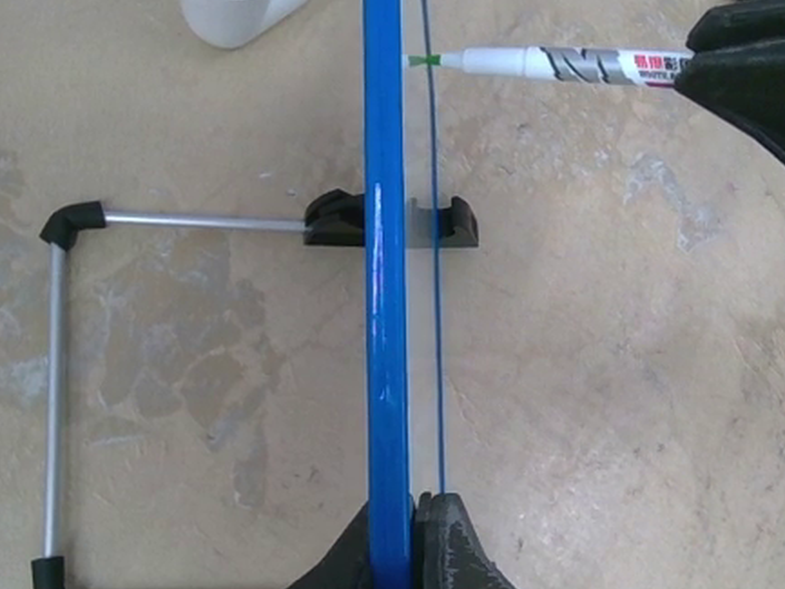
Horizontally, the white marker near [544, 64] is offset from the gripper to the right.
